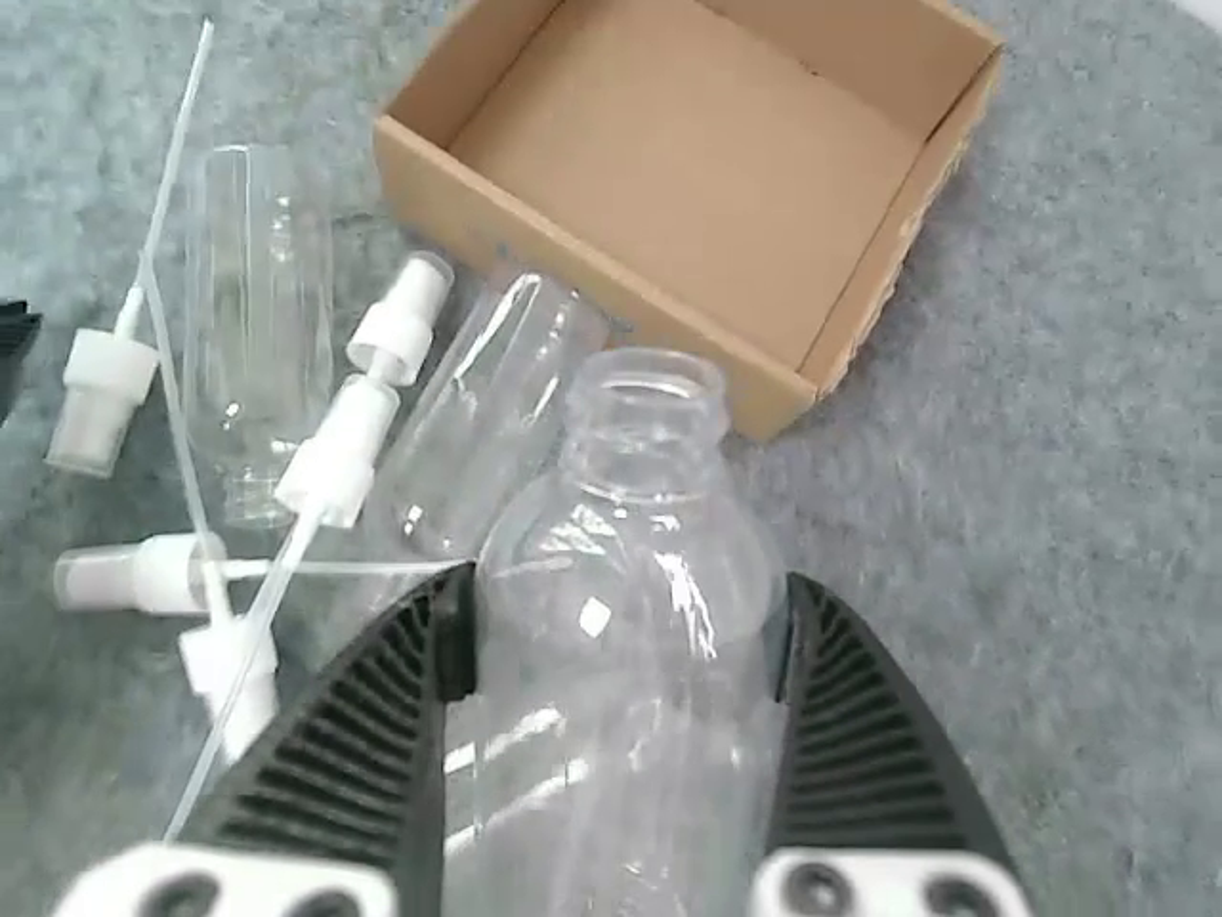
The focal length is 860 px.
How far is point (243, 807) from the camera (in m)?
0.084
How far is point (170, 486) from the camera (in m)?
0.273
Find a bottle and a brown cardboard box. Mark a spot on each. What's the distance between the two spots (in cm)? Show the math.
Bottle: at (669, 816), depth ≈ 13.3 cm
Brown cardboard box: at (728, 167), depth ≈ 34.0 cm
Gap in the image plane ≈ 17.4 cm
Depth gap = 34.0 - 13.3 = 20.7 cm
Distance = √(gap in the image plane² + depth gap²) = √(17.4² + 20.7²) = 27.0 cm
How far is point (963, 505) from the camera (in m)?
0.310
